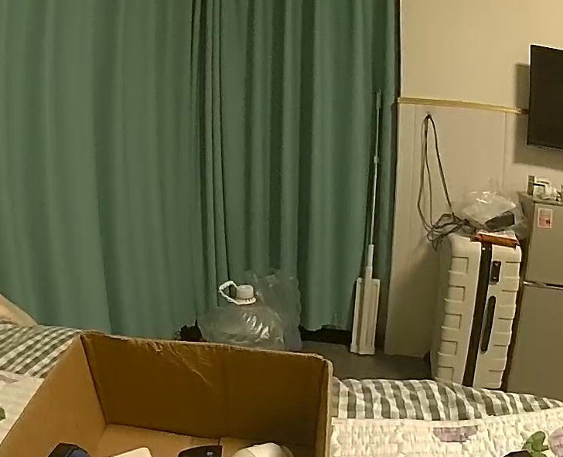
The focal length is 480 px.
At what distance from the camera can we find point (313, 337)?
2.309 meters

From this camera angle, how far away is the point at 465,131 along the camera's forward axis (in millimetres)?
1920

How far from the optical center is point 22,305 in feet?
4.229

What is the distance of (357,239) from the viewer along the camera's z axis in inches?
86.23

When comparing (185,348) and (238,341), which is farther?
(238,341)

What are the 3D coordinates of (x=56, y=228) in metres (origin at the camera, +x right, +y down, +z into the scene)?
(-0.702, -0.021, 1.387)

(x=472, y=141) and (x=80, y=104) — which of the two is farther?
(x=472, y=141)

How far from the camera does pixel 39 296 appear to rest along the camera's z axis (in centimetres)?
136.5

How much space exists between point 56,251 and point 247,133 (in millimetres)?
1152

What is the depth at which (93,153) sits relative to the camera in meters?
1.544

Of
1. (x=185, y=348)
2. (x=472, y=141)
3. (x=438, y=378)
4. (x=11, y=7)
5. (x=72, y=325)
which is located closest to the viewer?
(x=185, y=348)

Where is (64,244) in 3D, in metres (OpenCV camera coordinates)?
(-0.693, 0.032, 1.424)

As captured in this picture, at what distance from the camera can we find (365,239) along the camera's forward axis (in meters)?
2.177

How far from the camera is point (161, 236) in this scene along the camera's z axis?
78.22 inches

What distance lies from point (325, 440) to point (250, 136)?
206.2cm

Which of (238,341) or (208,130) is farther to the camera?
(208,130)

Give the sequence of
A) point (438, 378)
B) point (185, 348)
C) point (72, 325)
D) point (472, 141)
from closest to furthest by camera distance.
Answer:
point (185, 348), point (72, 325), point (438, 378), point (472, 141)

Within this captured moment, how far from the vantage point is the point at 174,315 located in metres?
2.114

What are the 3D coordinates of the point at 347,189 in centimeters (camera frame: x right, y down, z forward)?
(30.0, -18.4, 217.7)

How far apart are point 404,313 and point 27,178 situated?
165.9cm

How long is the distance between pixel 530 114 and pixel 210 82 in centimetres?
144.0

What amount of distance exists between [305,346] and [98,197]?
47.59 inches

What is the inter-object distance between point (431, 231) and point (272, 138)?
0.851 m
